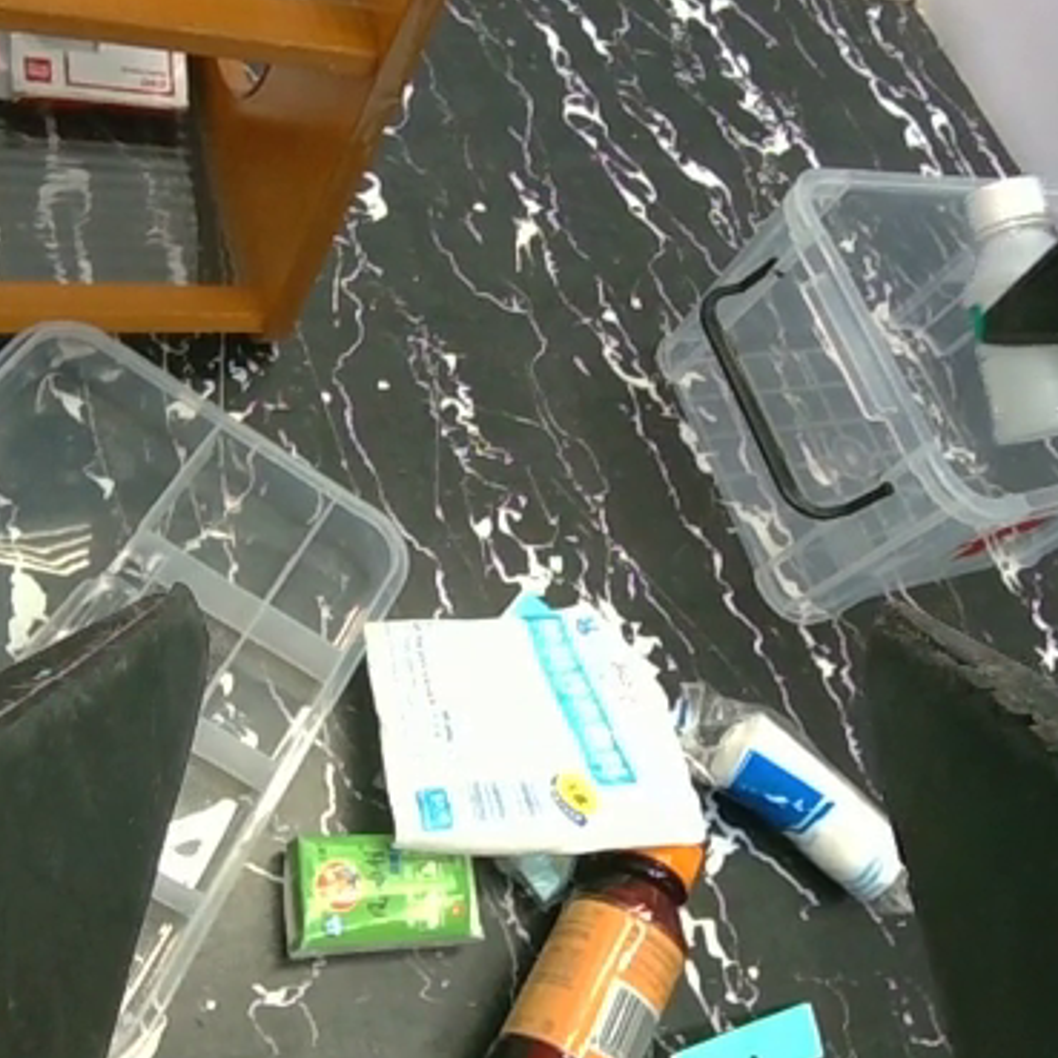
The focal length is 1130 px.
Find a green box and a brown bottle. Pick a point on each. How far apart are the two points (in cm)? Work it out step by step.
Green box: at (368, 896), depth ≈ 34.8 cm
Brown bottle: at (577, 1033), depth ≈ 33.5 cm
Gap across the image ≈ 7.4 cm
Depth gap = 34.8 - 33.5 = 1.3 cm
Total distance = √(gap across the image² + depth gap²) = √(7.4² + 1.3²) = 7.5 cm
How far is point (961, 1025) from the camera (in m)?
0.115
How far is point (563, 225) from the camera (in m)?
0.567
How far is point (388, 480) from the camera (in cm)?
45.1
